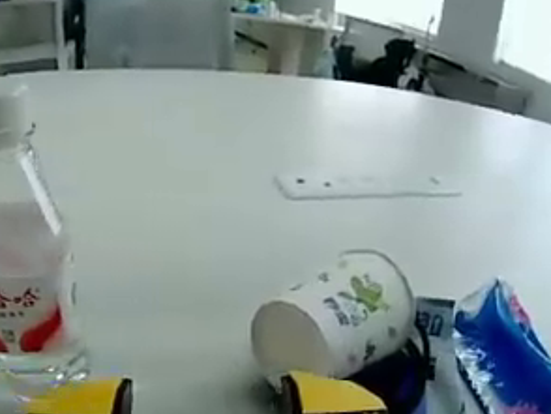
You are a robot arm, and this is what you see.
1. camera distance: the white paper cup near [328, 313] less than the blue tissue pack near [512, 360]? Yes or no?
Yes.
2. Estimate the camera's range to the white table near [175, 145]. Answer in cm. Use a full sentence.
The white table near [175, 145] has a depth from the camera of 50.6 cm.
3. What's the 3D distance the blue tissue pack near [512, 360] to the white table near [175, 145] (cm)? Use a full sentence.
The distance separating the blue tissue pack near [512, 360] and the white table near [175, 145] is roughly 45.4 cm.
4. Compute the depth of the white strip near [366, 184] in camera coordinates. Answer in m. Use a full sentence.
Seen from the camera, the white strip near [366, 184] lies at a depth of 0.509 m.
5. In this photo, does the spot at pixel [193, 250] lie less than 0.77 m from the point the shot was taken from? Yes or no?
Yes.
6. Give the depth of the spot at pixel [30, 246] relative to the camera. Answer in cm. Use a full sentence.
The spot at pixel [30, 246] appears at a camera distance of 12.4 cm.
